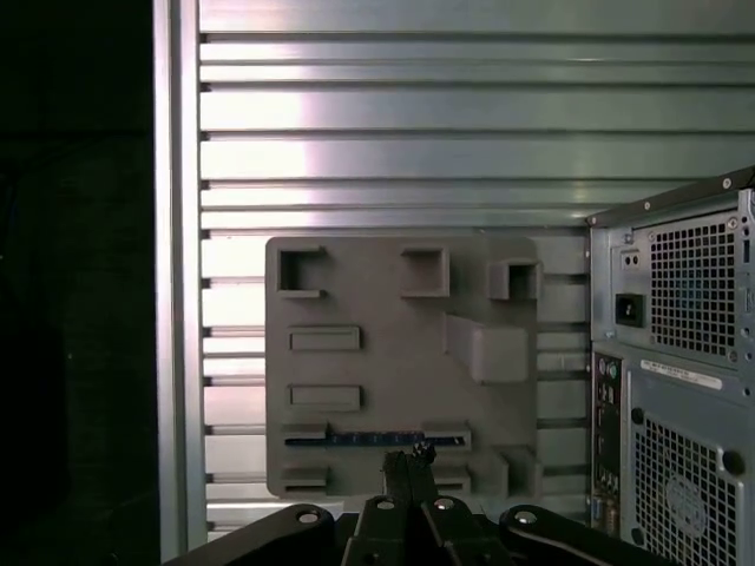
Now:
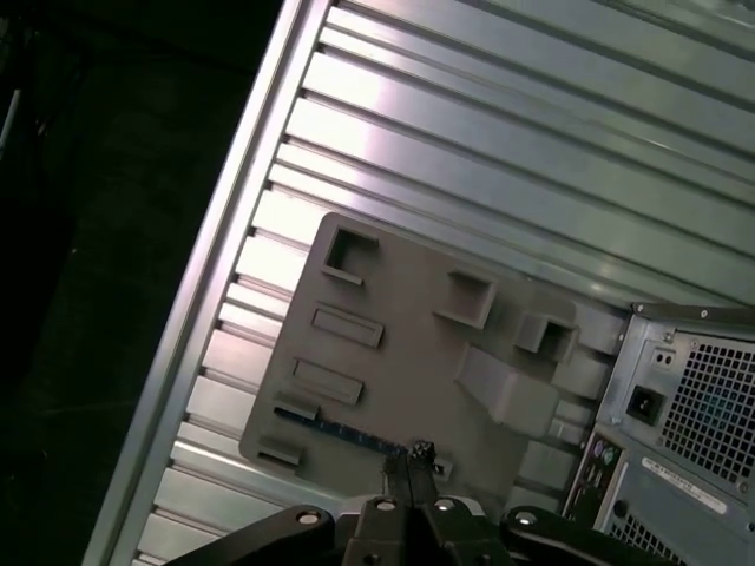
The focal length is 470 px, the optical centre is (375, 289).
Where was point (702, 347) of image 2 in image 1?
[659, 237]
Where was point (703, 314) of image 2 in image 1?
[646, 206]
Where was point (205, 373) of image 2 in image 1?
[212, 431]
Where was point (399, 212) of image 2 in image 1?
[335, 214]
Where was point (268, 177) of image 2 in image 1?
[201, 227]
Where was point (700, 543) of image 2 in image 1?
[710, 423]
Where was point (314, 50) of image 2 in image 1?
[199, 91]
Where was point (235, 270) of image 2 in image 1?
[203, 325]
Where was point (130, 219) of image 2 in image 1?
[110, 308]
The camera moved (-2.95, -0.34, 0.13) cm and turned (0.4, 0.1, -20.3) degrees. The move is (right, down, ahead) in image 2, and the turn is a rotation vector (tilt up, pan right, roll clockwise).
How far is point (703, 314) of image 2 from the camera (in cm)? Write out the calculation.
Match in image 1: (646, 206)
Lens distortion: small
Without the rotation = (646, 206) rotated by (-0.4, -0.1, 20.3) degrees = (656, 308)
Parallax in x = 656 - 703 = -47 px
Pixels from centre = 656 - 375 = 281 px
Depth = (focal length × move right - pixels from centre × move ahead) / parallax = (470 × (-2.95) - 281 × 0.13) / (-47) = (-1386.5 - 36.53) / (-47) = -1423.03 / (-47) = 30.3 cm
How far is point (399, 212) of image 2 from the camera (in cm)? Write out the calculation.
Match in image 1: (335, 214)
Lens distortion: small
Without the rotation = (335, 214) rotated by (-0.4, -0.1, 20.3) degrees = (362, 208)
Parallax in x = 362 - 399 = -37 px
Pixels from centre = 362 - 375 = -13 px
Depth = (focal length × move right - pixels from centre × move ahead) / parallax = (470 × (-2.95) - (-13) × 0.13) / (-37) = (-1386.5 - (-1.69)) / (-37) = -1384.81 / (-37) = 37.4 cm
